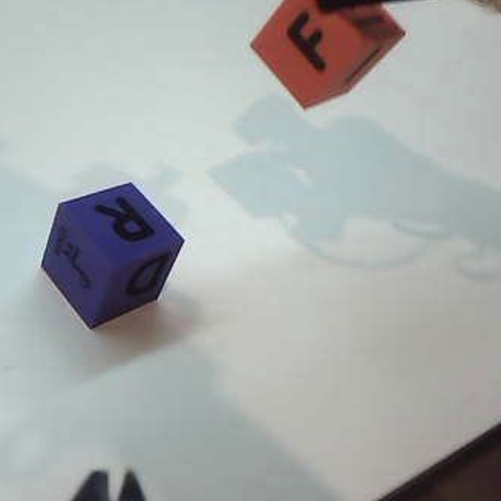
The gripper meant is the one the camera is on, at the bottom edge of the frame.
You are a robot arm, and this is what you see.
fingertip plane to the orange block at 327,37 (cm): 29.7
the orange block at 327,37 horizontal side vs hand: right
distance, fingertips to the purple block at 112,252 (cm): 26.1
